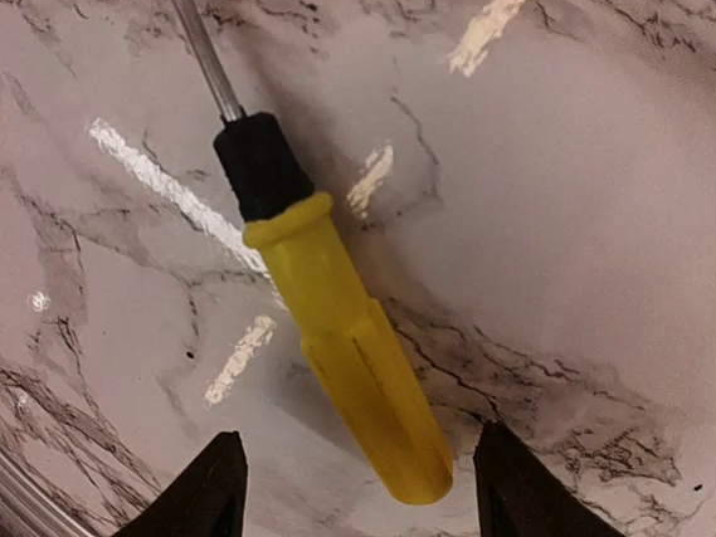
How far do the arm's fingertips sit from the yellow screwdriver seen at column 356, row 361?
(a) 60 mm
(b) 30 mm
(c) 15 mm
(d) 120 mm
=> (b)
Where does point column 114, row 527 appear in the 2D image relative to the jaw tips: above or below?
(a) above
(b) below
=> (b)
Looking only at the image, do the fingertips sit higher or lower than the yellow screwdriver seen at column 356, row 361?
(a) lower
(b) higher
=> (a)
